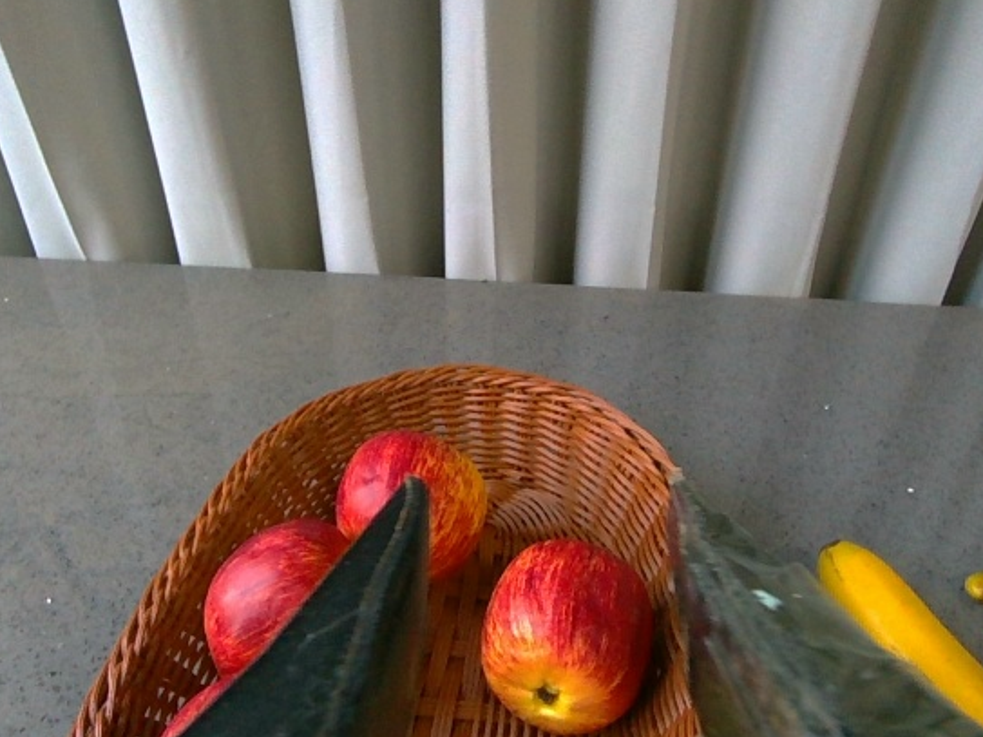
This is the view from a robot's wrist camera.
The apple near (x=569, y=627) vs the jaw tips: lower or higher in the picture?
Lower
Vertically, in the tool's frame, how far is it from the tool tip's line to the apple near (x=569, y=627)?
158 mm down
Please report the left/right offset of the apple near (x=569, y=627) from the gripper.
26 mm to the right
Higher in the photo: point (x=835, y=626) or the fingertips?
The fingertips
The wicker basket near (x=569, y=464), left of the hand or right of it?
Right
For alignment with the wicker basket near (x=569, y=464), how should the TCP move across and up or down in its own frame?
45 mm to the right / 198 mm down
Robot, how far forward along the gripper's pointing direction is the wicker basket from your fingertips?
Approximately 252 mm
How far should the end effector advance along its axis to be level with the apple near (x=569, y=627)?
Approximately 106 mm
